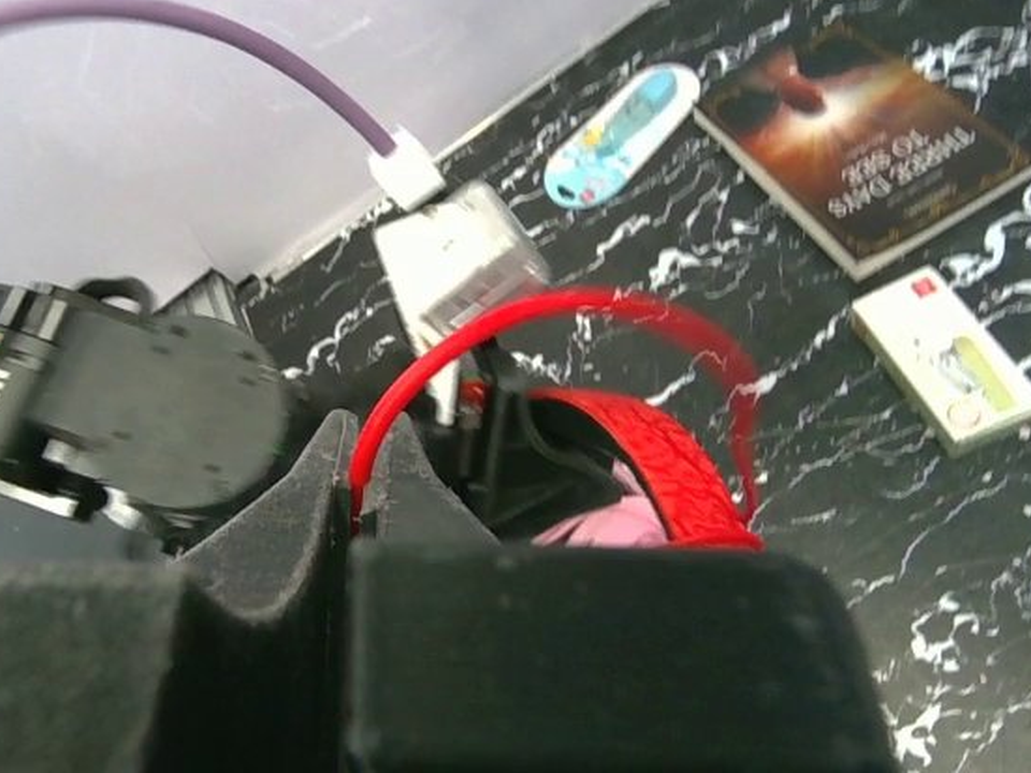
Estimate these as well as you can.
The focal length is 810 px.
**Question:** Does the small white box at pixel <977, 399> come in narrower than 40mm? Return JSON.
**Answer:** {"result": false}

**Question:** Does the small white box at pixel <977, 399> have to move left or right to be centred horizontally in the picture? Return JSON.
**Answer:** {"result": "left"}

